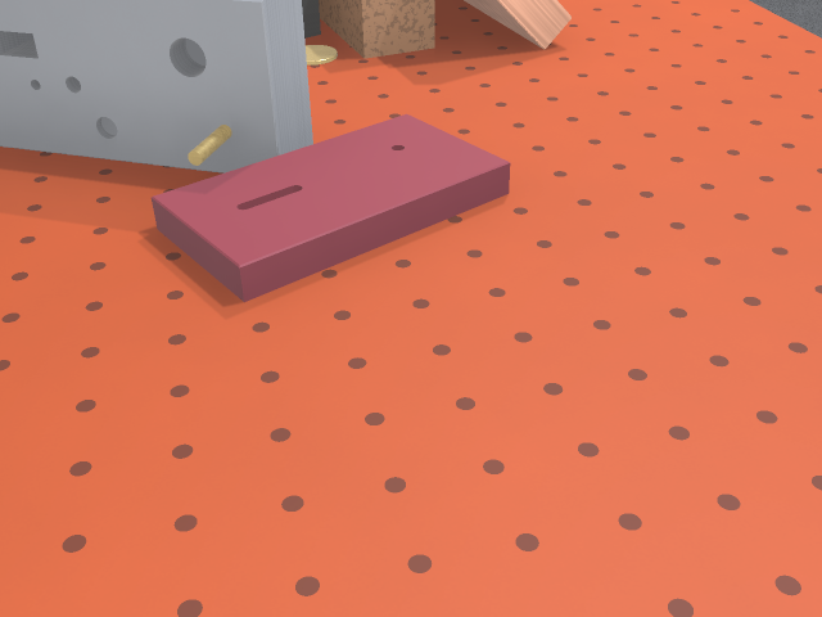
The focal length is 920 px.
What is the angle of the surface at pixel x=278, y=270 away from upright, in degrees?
0
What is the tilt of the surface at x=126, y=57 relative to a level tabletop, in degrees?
90
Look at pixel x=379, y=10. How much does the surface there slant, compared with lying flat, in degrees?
90
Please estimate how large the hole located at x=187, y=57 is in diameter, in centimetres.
1.4
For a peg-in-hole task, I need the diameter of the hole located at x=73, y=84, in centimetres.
0.6
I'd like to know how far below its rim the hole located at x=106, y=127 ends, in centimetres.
0.3
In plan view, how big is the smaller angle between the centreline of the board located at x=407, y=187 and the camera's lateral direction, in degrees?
39
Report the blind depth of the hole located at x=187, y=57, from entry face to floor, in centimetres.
1.2
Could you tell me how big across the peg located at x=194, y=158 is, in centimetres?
0.5
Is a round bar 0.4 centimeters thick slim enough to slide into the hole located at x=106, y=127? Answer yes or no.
yes
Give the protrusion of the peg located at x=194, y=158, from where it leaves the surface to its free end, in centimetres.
2.3
